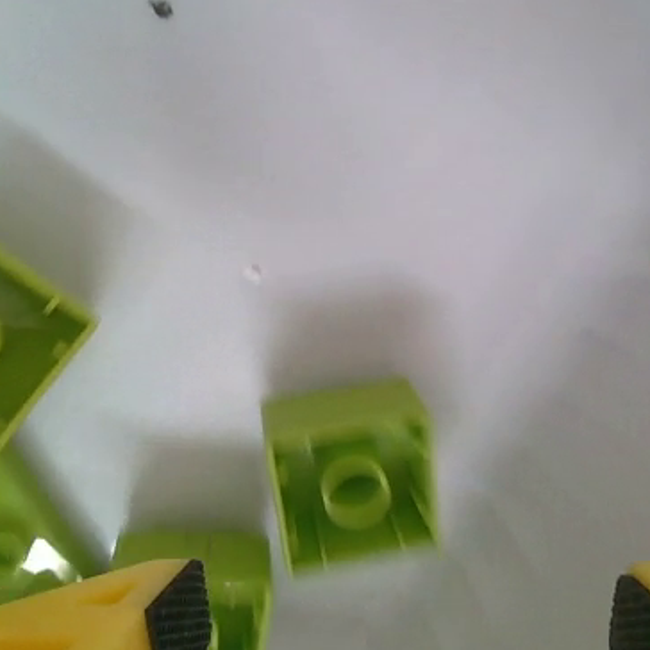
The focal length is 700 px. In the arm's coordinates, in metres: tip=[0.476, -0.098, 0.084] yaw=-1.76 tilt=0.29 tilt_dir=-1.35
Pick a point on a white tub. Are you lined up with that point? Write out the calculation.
White tub: pixel (552, 118)
Where the gripper would land: (349, 442)
Offset right in the image ≈ 0.047 m
Offset up in the image ≈ 0.057 m
Image right, in the arm's axes = (cos(yaw), sin(yaw)) = (cos(-1.76), sin(-1.76)) = (-0.188, -0.982)
Image up, in the arm's axes = (-sin(yaw), cos(yaw)) = (0.982, -0.188)
Move = offset right · image right + offset up · image up = 0.047 · (-0.188, -0.982) + 0.057 · (0.982, -0.188) = (0.047, -0.057) m
Target = tip + move = (0.476, -0.098) + (0.047, -0.057) = (0.523, -0.155) m
Distance to move = √(0.047² + (-0.057)²) = 0.074 m
Lined up (within 0.02 m)? 0.074 ≥ 0.02, so no
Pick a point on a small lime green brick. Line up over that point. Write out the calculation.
Small lime green brick: pixel (352, 474)
Where the gripper would land: (349, 442)
Offset right in the image ≈ 0.000 m
Offset up in the image ≈ -0.007 m
Image right, in the arm's axes = (cos(yaw), sin(yaw)) = (cos(-1.76), sin(-1.76)) = (-0.188, -0.982)
Image up, in the arm's axes = (-sin(yaw), cos(yaw)) = (0.982, -0.188)
Move = offset right · image right + offset up · image up = 0.000 · (-0.188, -0.982) + (-0.007) · (0.982, -0.188) = (-0.007, 0.001) m
Target = tip + move = (0.476, -0.098) + (-0.007, 0.001) = (0.469, -0.097) m
Distance to move = √((-0.007)² + 0.001²) = 0.007 m
Lined up before moving (within 0.02 m)? 0.007 < 0.02, so yes
